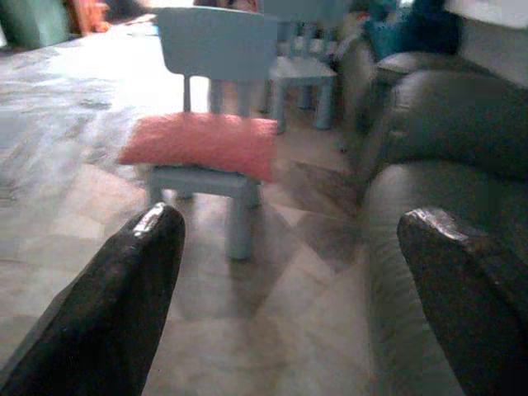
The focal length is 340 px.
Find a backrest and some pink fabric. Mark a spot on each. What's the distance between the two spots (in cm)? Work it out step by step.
Backrest: pixel (219, 44), depth ~ 101.0 cm
Pink fabric: pixel (223, 142), depth ~ 96.1 cm
Offset in the image plane ~ 30.3 cm
Depth offset = 101.0 - 96.1 = 4.9 cm
Straight-line distance = sqrt(offset in the image plane**2 + depth offset**2) = sqrt(30.3**2 + 4.9**2) = 30.7 cm
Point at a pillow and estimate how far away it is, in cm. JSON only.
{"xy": [470, 280], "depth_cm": 7.1}
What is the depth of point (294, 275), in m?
1.100
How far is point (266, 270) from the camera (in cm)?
110.8
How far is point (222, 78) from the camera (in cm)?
106.0
